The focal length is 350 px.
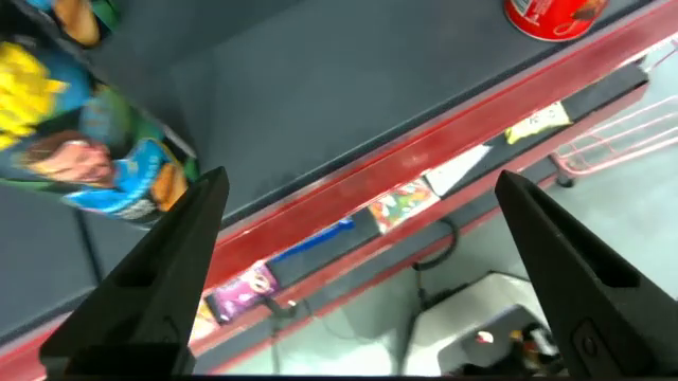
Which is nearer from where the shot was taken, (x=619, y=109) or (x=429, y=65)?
(x=429, y=65)

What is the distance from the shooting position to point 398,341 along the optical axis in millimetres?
1061

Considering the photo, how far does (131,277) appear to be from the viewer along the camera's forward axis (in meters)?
0.081

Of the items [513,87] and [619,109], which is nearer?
[513,87]

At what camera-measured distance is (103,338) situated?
0.216ft

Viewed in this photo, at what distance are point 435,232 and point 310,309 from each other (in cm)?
43.2

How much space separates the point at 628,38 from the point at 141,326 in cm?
36.1

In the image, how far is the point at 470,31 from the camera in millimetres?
261

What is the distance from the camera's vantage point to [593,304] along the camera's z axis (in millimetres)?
79

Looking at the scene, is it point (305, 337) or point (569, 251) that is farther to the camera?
point (305, 337)

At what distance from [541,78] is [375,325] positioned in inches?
37.39

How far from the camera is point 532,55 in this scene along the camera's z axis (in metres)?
0.251

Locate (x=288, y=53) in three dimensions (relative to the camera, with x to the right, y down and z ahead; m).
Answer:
(-0.038, -0.110, 0.267)

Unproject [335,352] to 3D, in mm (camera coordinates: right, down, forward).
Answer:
(-9, 472, 1050)

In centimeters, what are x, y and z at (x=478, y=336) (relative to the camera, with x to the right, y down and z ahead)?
(35.5, 35.4, 88.1)

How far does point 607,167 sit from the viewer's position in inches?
45.60

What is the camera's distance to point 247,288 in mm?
603

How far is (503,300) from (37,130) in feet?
3.203

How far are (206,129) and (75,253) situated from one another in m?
0.119

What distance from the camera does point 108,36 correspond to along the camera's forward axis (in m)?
0.281

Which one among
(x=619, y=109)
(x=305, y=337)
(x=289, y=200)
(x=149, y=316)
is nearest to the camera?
(x=149, y=316)

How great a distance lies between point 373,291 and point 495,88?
0.920 meters

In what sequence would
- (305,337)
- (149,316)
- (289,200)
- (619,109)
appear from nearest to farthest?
(149,316)
(289,200)
(619,109)
(305,337)
